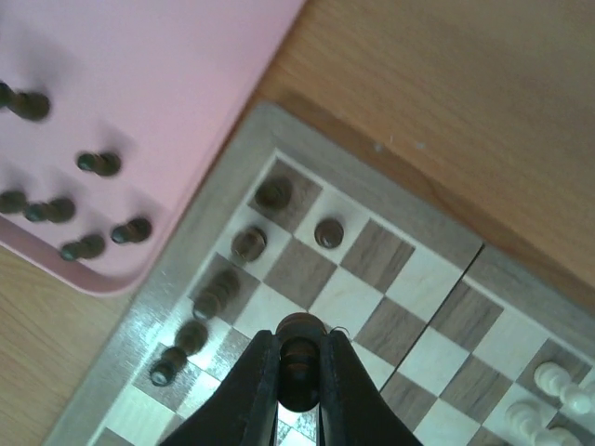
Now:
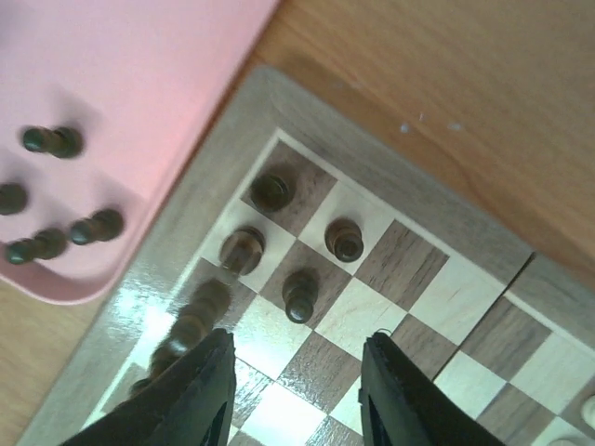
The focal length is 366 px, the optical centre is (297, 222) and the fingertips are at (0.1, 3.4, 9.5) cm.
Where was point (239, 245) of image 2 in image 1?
[247, 235]
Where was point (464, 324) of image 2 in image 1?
[431, 304]
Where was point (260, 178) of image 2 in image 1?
[263, 188]
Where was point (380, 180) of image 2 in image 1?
[357, 188]
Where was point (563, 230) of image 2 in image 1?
[514, 228]
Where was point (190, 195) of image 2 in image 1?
[207, 202]
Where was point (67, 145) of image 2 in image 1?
[109, 166]
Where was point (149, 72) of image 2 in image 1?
[174, 108]
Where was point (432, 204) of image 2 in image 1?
[400, 206]
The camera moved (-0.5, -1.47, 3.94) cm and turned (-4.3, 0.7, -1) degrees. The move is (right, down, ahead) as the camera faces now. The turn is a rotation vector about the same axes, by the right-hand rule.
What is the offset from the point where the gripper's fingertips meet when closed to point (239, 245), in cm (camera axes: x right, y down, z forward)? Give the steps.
Same point in image 1: (247, 235)
Lens distortion: small
Without the rotation = (247, 235) rotated by (4.3, -0.7, 1) degrees = (242, 207)
Shift in y = 207 - 245 = -38 px
Pixels from centre = 207 - 222 = -15 px
Depth = (focal length · move down - pixels from centre · move ahead) / shift = (366 · (-1.47) - (-15) · 3.94) / (-38) = (-538.02 - (-59.1)) / (-38) = -478.92 / (-38) = 12.6 cm
Right of the camera = (x - centre x) · depth / focal length = (239 - 297) · 12.6 / 366 = -2.0 cm
Down from the camera = (y - centre y) · depth / focal length = (245 - 222) · 12.6 / 366 = 0.8 cm
Offset = (right, down, depth) - fingertips = (-2.0, 0.8, 12.6) - (0.1, 3.4, 9.5) = (-2.1, -2.6, 3.1) cm
Would closing now pinch that exact spot? no
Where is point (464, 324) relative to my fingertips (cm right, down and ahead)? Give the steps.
Same point in image 1: (431, 304)
Lens distortion: small
Without the rotation = (431, 304) rotated by (4.3, -0.7, 1) degrees = (423, 278)
Shift in y = 278 - 324 = -46 px
Pixels from centre = 278 - 222 = 56 px
Depth = (focal length · move down - pixels from centre · move ahead) / shift = (366 · (-1.47) - 56 · 3.94) / (-46) = (-538.02 - 220.64) / (-46) = -758.66 / (-46) = 16.5 cm
Right of the camera = (x - centre x) · depth / focal length = (464 - 297) · 16.5 / 366 = 7.5 cm
Down from the camera = (y - centre y) · depth / focal length = (324 - 222) · 16.5 / 366 = 4.6 cm
Offset = (right, down, depth) - fingertips = (7.5, 4.6, 16.5) - (0.1, 3.4, 9.5) = (7.4, 1.2, 7.0) cm
Would closing now pinch that exact spot? no
